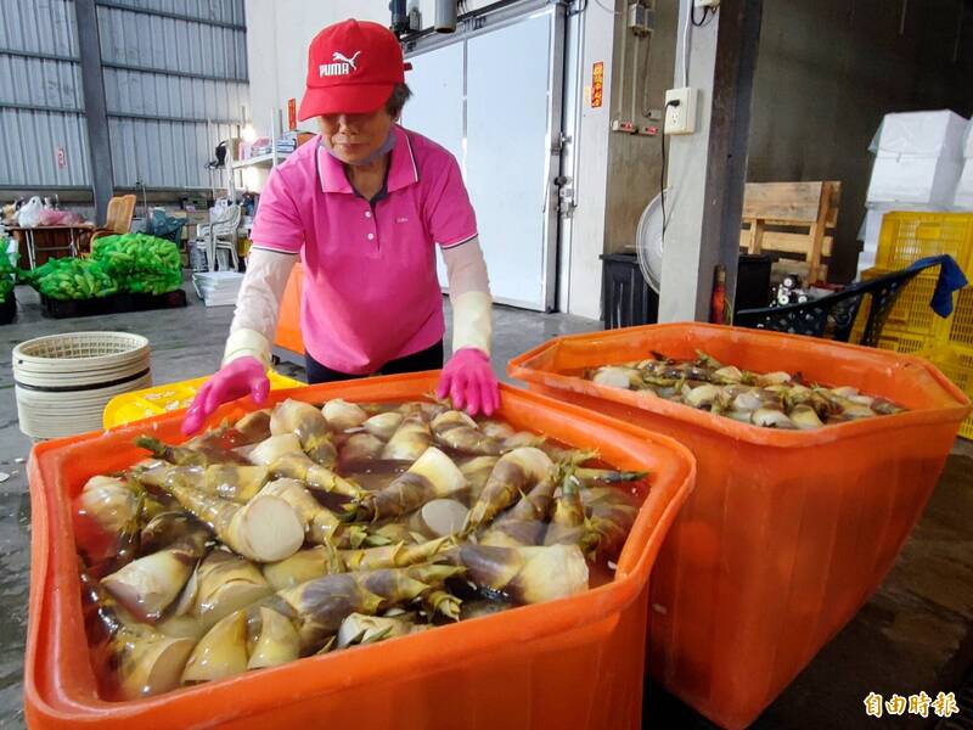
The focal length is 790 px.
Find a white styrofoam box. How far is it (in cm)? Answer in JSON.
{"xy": [914, 179], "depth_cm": 327.9}
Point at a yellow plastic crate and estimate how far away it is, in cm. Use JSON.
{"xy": [168, 399], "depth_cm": 195.1}
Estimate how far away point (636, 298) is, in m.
3.807
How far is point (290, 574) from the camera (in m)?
1.062
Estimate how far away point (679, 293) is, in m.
2.616
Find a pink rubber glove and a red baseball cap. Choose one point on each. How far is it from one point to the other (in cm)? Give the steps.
Pink rubber glove: at (228, 391), depth ≈ 139.3 cm
Red baseball cap: at (352, 69), depth ≈ 150.6 cm
Gap across the image ≈ 63.9 cm
Depth gap = 150.6 - 139.3 = 11.3 cm
Distance = sqrt(gap across the image^2 + depth gap^2) = sqrt(63.9^2 + 11.3^2) = 64.9 cm
